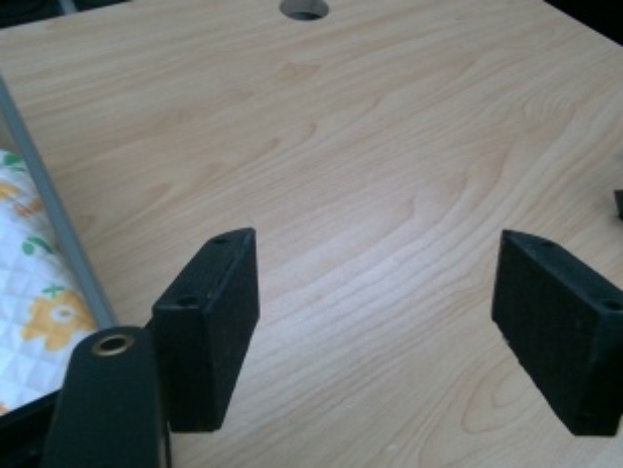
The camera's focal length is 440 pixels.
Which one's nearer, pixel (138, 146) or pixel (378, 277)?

Of pixel (138, 146) and pixel (378, 277), nearest the camera position is pixel (378, 277).

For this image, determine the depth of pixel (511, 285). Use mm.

The image puts pixel (511, 285) at a depth of 91 millimeters.

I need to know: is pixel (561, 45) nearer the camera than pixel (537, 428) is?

no

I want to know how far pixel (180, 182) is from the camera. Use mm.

The camera sees pixel (180, 182) at a depth of 296 millimeters.

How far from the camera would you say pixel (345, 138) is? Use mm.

By my estimate, pixel (345, 138) is 328 millimeters from the camera.

